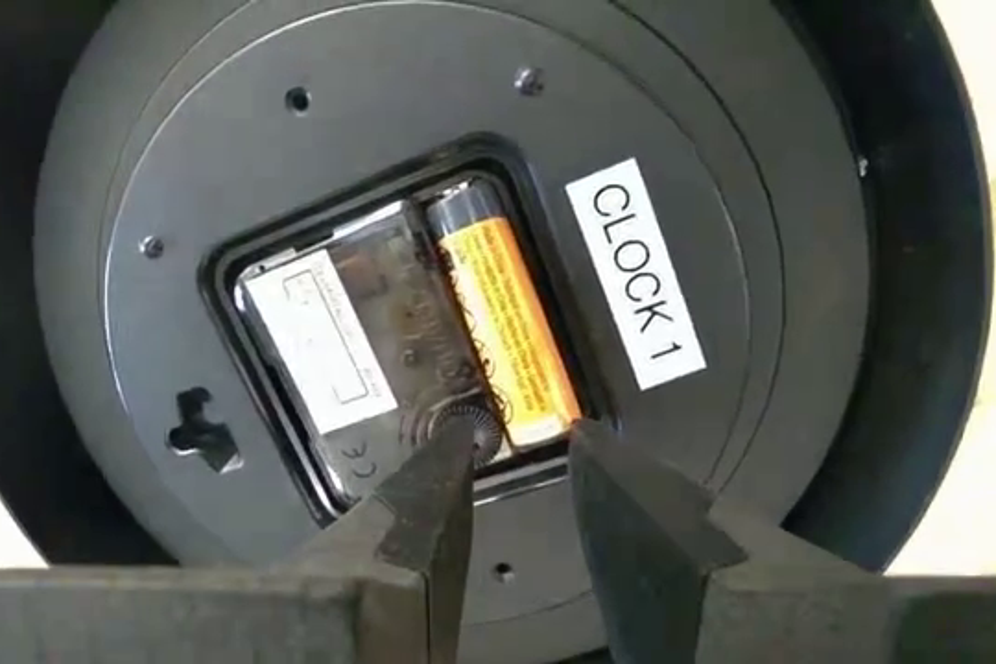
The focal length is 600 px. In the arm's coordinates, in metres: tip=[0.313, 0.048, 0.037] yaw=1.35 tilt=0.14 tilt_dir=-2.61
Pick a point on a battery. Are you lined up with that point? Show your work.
Battery: pixel (502, 332)
Where the gripper would land: (518, 440)
Error right in the picture ≈ -0.003 m
Error up in the picture ≈ 0.021 m
Picture right, in the arm's axes = (cos(yaw), sin(yaw)) = (cos(1.35), sin(1.35)) = (0.219, 0.976)
Picture up, in the arm's axes = (-sin(yaw), cos(yaw)) = (-0.976, 0.219)
Move = error right × picture right + error up × picture up = -0.003 × (0.219, 0.976) + 0.021 × (-0.976, 0.219) = (-0.021, 0.002) m
Goal = tip + move = (0.313, 0.048) + (-0.021, 0.002) = (0.292, 0.050) m
Length of the move = √((-0.021)² + 0.002²) = 0.021 m
Lined up (within 0.02 m)? 0.021 ≥ 0.02, so no
